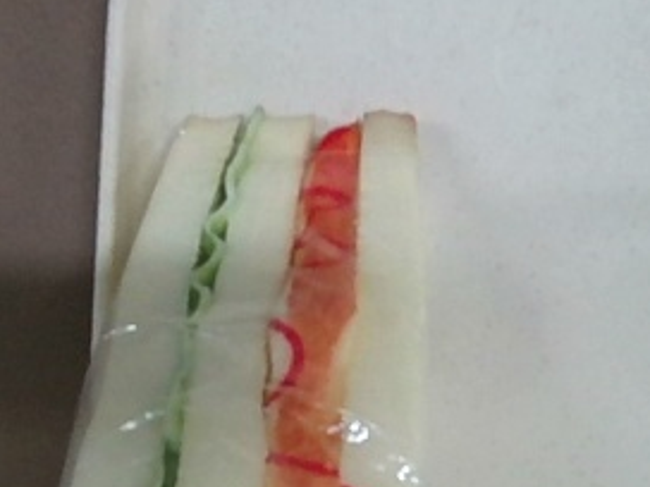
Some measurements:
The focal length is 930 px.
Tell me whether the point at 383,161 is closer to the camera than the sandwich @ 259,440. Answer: no
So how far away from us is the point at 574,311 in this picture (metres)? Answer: 0.204 m
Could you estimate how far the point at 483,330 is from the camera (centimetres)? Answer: 20.3 cm
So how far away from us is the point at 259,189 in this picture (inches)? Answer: 6.6 in
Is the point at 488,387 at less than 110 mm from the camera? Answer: no
